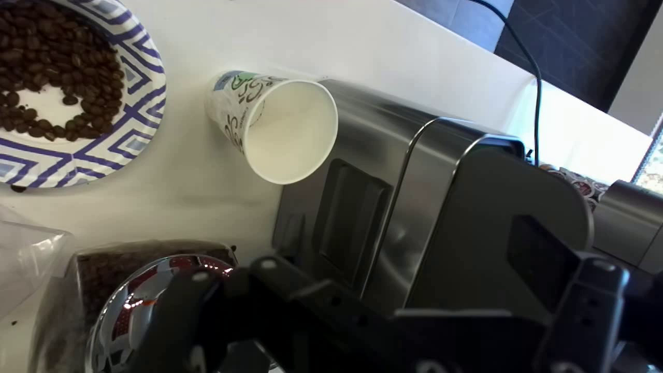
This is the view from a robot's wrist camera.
### How long would a straight line from point [565, 188] to the spot @ [481, 206] be? In centimetres, please. A rough figure will do. Write numbers in words.
Six centimetres

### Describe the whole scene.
A white surface seen from above holds a patterned paper plate with coffee beans, a white paper cup with a printed design, and a metallic and dark appliance. Clear plastic packaging and a shiny, reflective round object are near the bottom left. Dark gripper parts cover much of the bottom edge, and a black cable runs near the top right.

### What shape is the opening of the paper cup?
Round

### Tell me how far into the scene point [175, 284] sits, measured from the camera. In centimetres, please. A rough figure will do. Write numbers in words.
Ten centimetres

### Which has the larger depth value, the spot @ [481, 206] or the spot @ [383, 119]?
The spot @ [383, 119]

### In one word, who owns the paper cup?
Unknown; the photo can't show who owns it.

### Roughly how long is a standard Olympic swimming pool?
An Olympic swimming pool is 50 metres long.

